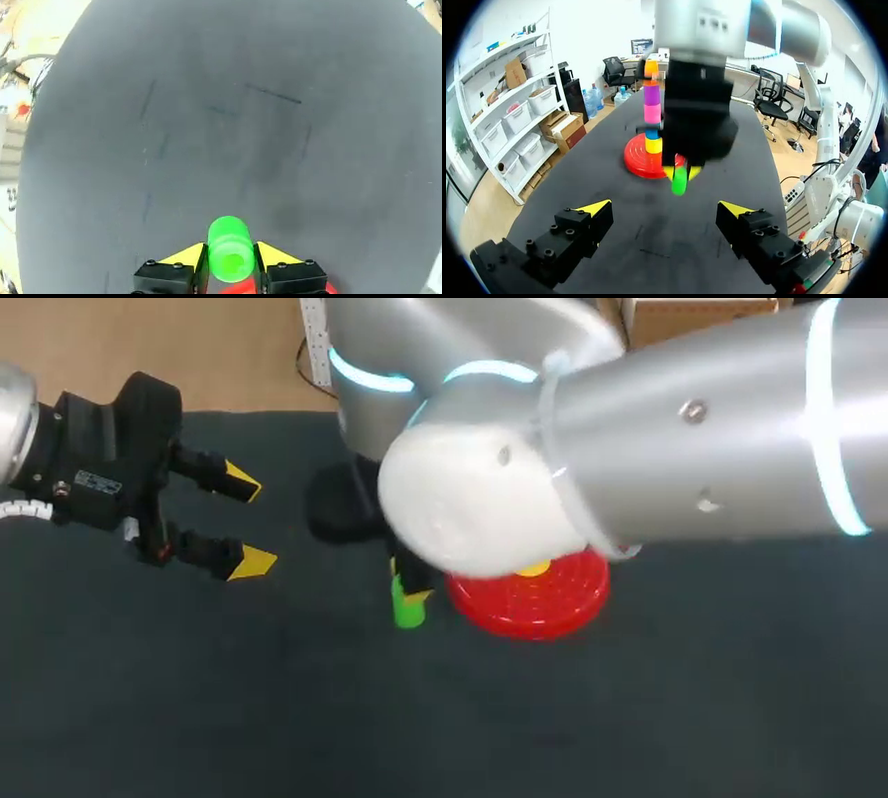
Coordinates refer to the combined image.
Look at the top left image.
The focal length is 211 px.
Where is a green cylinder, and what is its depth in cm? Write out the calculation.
Pixel: (231, 246)
Endpoints: (209, 253), (253, 246)
Size in pixels = sqrt((253 - 209)**2 + (253 - 246)**2) = 45 px
True size ~ 2.7 cm
Distance = focal length * true size / size in pixels = 211 * 2.7 / 45 = 12.7 cm
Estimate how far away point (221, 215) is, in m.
0.192
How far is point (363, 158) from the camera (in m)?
0.200
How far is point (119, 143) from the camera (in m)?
0.186
